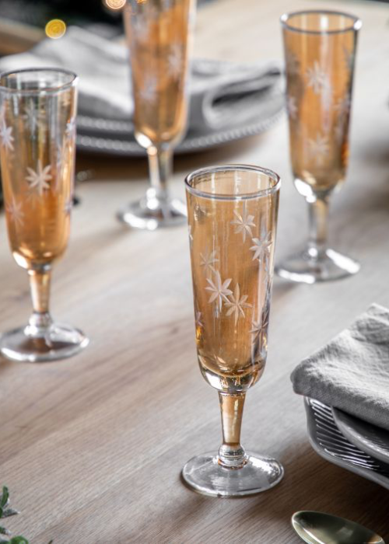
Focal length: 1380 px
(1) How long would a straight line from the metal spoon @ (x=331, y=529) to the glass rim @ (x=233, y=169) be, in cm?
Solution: 20.7 centimeters.
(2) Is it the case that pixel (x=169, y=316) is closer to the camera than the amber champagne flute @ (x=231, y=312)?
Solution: No.
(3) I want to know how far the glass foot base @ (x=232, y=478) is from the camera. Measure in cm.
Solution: 80.4 centimeters.
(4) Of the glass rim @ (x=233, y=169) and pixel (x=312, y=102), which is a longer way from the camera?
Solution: Pixel (x=312, y=102).
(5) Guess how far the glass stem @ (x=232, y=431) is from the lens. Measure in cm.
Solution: 80.4 centimeters.
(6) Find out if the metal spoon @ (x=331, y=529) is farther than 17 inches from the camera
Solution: Yes.
